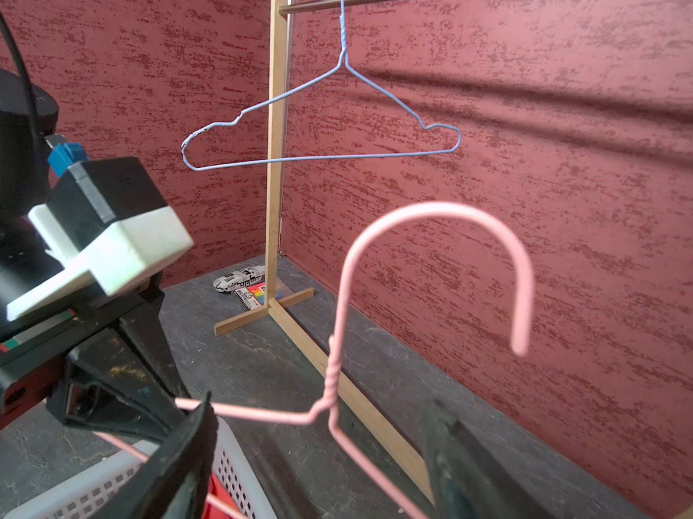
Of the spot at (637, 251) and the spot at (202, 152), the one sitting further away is the spot at (202, 152).
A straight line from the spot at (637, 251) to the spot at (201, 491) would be 55.0 centimetres long.
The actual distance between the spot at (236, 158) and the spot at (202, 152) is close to 9.8 centimetres.
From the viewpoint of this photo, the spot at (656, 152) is 39.3 centimetres away.
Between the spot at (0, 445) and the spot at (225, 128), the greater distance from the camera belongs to the spot at (225, 128).
